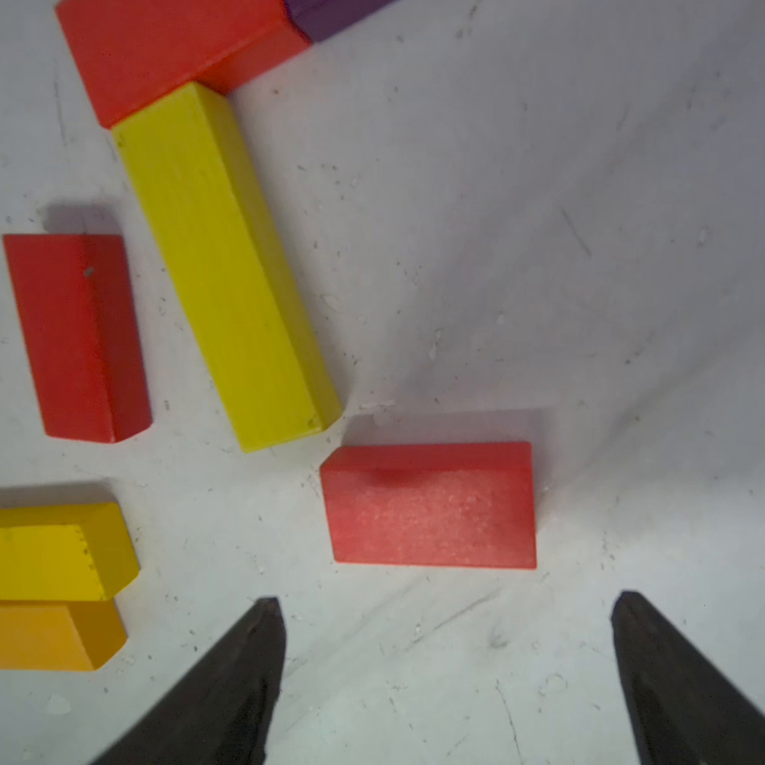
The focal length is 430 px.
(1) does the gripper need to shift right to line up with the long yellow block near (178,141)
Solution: no
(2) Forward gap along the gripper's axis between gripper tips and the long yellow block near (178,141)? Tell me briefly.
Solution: Approx. 2.4 in.
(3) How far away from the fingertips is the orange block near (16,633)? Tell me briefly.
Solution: 7.3 in in a straight line.
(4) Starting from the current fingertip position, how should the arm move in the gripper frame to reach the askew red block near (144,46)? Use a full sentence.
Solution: Move the gripper 3.0 in to the left, 4.3 in up and 2.6 in forward.
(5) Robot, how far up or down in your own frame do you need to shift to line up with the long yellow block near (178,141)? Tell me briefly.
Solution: 3.5 in up.
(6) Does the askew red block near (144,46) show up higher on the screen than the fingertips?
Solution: Yes.
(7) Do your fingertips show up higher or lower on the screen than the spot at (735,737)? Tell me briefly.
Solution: The fingertips are higher in the image.
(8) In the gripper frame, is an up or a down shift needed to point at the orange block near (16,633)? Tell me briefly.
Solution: Go down.
